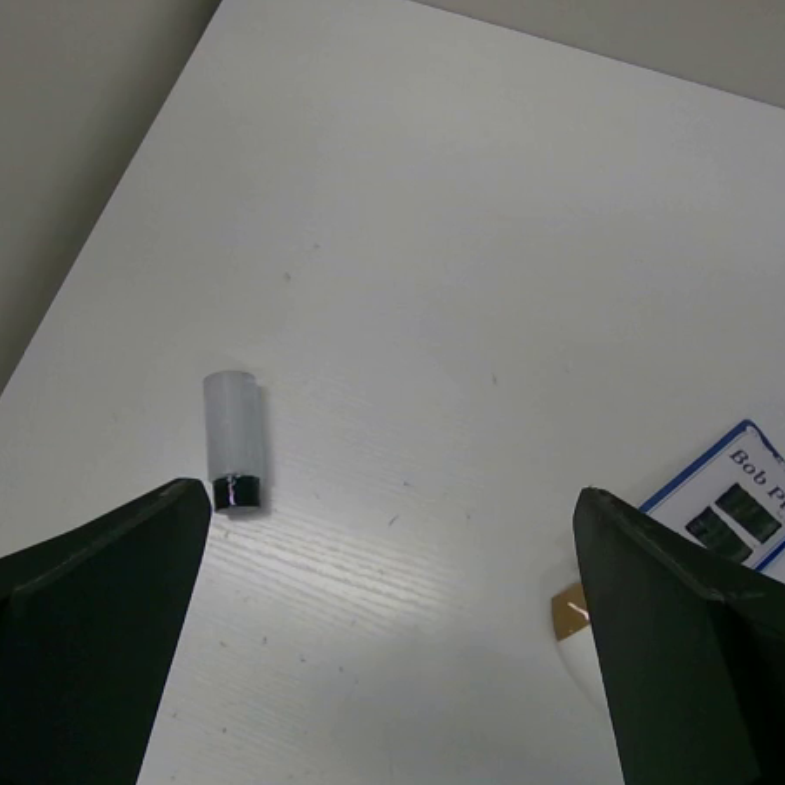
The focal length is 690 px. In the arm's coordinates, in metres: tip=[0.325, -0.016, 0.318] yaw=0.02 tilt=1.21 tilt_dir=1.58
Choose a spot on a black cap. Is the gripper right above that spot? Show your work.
Black cap: pixel (237, 495)
Going straight down, the gripper lands at: (385, 601)
Error right in the picture ≈ -0.095 m
Error up in the picture ≈ 0.062 m
Picture right, in the arm's axes = (cos(yaw), sin(yaw)) = (cos(0.02), sin(0.02)) = (1.000, 0.020)
Picture up, in the arm's axes = (-sin(yaw), cos(yaw)) = (-0.020, 1.000)
Move = error right * picture right + error up * picture up = -0.095 * (1.000, 0.020) + 0.062 * (-0.020, 1.000) = (-0.096, 0.060) m
Goal = tip + move = (0.325, -0.016) + (-0.096, 0.060) = (0.229, 0.044) m
Length of the move = sqrt((-0.096)^2 + 0.060^2) = 0.113 m
Lined up (within 0.02 m)? 0.113 >= 0.02, so no
